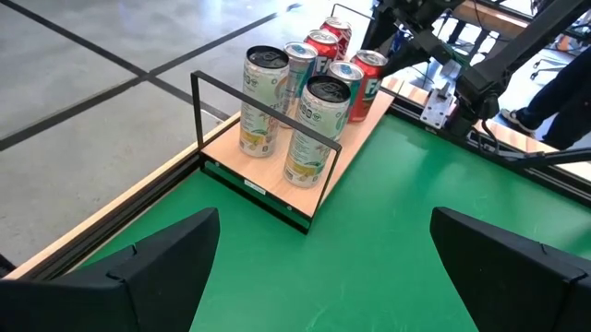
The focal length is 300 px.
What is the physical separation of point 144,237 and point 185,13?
3.36m

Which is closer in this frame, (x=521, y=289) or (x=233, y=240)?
(x=521, y=289)

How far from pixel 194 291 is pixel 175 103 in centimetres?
219.6

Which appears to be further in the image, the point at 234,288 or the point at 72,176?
the point at 72,176

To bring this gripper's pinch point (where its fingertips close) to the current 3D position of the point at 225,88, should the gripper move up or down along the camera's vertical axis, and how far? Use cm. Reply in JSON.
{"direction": "up", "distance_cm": 11.6}

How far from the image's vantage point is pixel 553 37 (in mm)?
545

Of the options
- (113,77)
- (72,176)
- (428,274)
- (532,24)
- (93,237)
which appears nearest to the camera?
(93,237)

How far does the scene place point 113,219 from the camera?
0.40 meters

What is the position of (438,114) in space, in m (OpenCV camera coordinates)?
(0.339, -0.133, 0.722)

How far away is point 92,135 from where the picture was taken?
67.97 inches

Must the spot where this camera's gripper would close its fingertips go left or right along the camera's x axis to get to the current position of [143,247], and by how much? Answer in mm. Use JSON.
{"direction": "left", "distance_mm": 48}

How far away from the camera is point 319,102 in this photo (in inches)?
13.49

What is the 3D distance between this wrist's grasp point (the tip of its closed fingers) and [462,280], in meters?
0.05

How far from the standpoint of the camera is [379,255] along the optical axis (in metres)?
0.45

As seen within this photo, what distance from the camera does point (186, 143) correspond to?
182.2 cm

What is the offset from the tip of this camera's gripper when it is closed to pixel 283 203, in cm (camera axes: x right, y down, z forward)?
(-3.1, 3.0, 32.4)

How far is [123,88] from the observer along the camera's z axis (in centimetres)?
208.6

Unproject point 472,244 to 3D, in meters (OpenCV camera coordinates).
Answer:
(0.050, 0.022, 0.085)

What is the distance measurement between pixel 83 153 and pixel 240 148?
157.2 centimetres

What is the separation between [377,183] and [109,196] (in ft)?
4.65

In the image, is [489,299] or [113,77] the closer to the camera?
[489,299]

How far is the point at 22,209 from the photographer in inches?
52.52

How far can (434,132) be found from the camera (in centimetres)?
69.6

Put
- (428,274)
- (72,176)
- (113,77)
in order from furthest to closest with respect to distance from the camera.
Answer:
1. (113,77)
2. (72,176)
3. (428,274)

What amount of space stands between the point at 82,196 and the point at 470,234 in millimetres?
1746

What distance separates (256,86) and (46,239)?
1418 millimetres

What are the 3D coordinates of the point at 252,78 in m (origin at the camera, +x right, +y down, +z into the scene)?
(-0.057, -0.112, 0.369)
